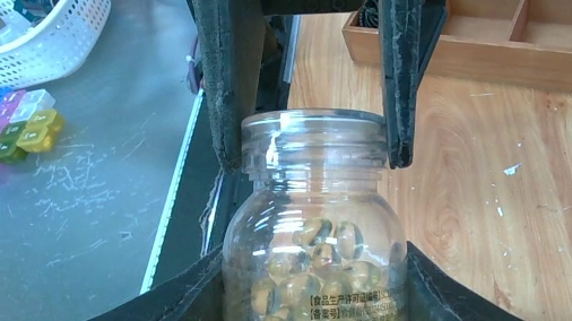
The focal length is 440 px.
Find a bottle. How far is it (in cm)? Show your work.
Pixel: (314, 246)
Endpoints: (224, 288), (405, 288)
Span in the image = 405 − 224 = 181 px
Actual span ≈ 4.5 cm
Distance = focal length × actual span / span in the image = 440 × 4.5 / 181 = 10.9 cm
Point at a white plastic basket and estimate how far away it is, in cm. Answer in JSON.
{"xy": [55, 46], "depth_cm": 62.4}
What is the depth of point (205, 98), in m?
0.55
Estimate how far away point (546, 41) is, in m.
0.44
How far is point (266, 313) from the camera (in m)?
0.10
